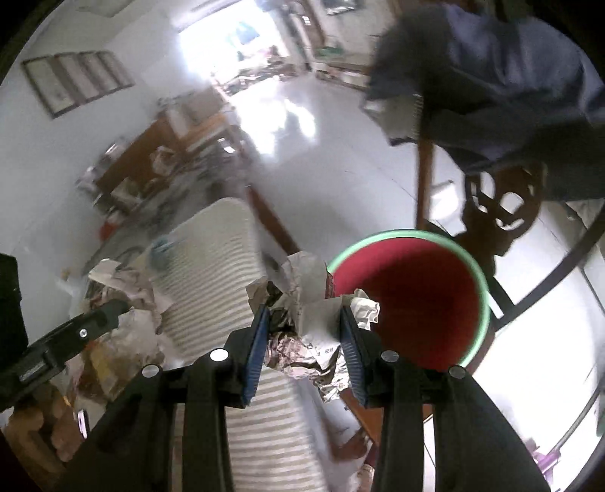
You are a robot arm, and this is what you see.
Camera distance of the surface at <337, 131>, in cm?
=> 182.1 centimetres.
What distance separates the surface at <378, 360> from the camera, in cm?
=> 7.5 centimetres.
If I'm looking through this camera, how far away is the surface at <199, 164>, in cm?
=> 59.8 centimetres.
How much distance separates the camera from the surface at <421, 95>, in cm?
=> 28.6 centimetres.
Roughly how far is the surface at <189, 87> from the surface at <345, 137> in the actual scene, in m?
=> 2.680 metres.
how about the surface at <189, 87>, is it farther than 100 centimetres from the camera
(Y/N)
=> Y.
